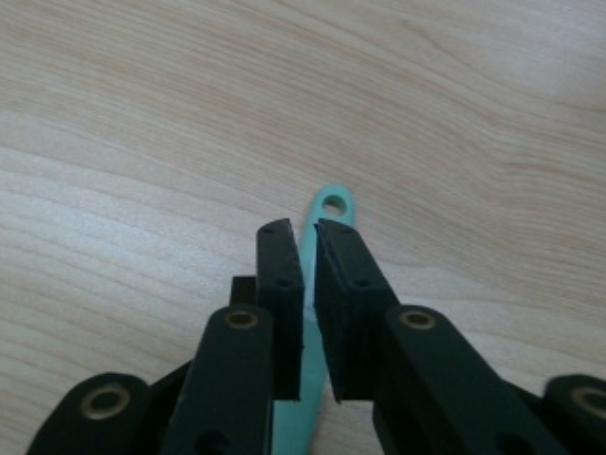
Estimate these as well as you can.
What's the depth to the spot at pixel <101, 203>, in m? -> 0.135 m.
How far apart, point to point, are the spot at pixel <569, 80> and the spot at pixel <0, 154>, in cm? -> 21.6 cm.
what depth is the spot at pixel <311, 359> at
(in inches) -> 4.2 in.
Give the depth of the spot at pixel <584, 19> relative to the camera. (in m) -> 0.181 m.
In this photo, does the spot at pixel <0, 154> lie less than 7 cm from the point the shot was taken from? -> No.
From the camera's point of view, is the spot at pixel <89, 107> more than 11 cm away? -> Yes.
